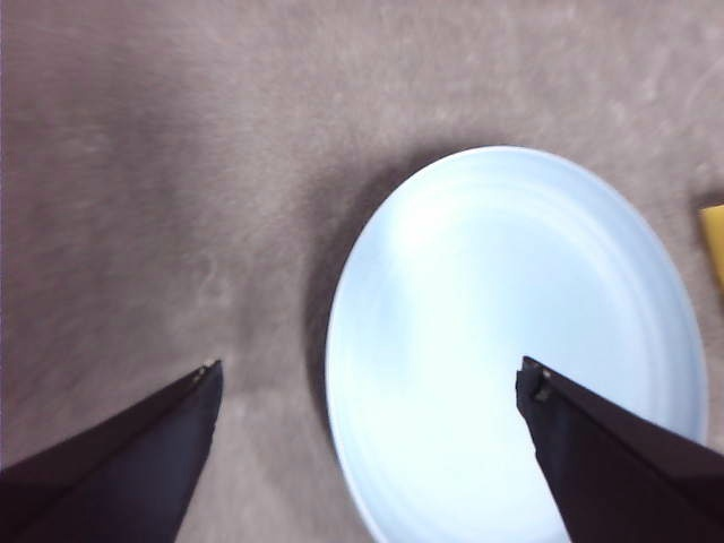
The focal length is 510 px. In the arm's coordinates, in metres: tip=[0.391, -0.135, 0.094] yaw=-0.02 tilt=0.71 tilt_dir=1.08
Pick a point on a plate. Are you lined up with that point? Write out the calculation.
Plate: at (509, 350)
Where the gripper would land, going straight down: (294, 389)
Gap right in the picture ≈ 0.106 m
Gap up in the picture ≈ 0.019 m
Picture right, in the arm's axes = (cos(yaw), sin(yaw)) = (cos(-0.02), sin(-0.02)) = (1.000, -0.020)
Picture up, in the arm's axes = (-sin(yaw), cos(yaw)) = (0.020, 1.000)
Move = gap right × picture right + gap up × picture up = 0.106 × (1.000, -0.020) + 0.019 × (0.020, 1.000) = (0.106, 0.017) m
Goal = tip + move = (0.391, -0.135) + (0.106, 0.017) = (0.497, -0.118) m
Length of the move = √(0.106² + 0.017²) = 0.107 m
Lined up (within 0.02 m)? 0.107 ≥ 0.02, so no
